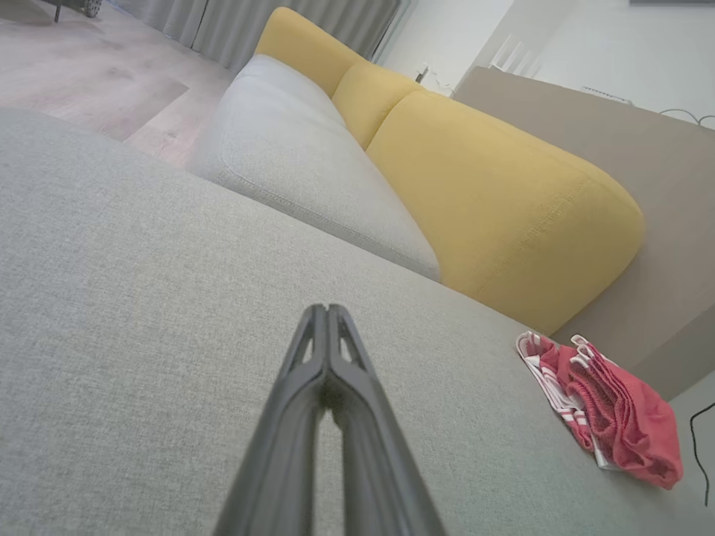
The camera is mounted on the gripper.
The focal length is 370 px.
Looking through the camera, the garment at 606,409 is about 44 centimeters away.
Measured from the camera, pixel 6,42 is 110 centimeters away.
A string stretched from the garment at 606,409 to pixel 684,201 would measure 59 centimeters.
